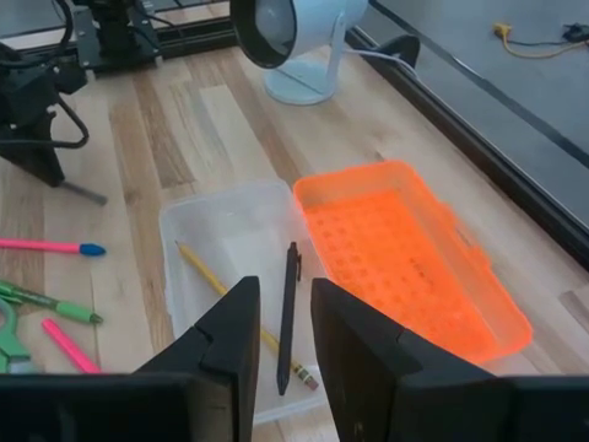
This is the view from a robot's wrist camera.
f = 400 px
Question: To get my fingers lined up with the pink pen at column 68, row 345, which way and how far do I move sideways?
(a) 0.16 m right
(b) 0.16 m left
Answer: (b)

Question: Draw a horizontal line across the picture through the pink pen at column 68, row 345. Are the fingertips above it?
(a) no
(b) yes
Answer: (b)

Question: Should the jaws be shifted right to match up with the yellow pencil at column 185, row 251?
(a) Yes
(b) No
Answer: (b)

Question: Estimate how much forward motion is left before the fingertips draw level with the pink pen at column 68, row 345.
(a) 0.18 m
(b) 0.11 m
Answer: (a)

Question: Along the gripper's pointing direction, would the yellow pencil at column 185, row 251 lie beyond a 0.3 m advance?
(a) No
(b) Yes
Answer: (a)

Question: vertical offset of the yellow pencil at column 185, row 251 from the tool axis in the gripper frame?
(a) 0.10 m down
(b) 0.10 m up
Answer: (a)

